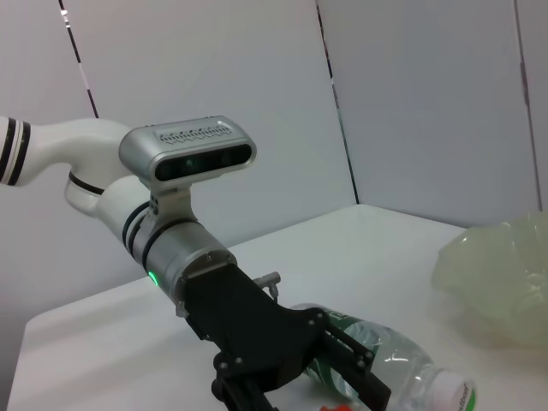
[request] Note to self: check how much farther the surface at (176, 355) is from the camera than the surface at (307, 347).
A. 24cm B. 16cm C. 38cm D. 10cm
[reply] A.
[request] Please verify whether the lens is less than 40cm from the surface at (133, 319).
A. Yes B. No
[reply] B.
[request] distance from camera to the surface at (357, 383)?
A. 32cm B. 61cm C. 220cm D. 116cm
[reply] A.
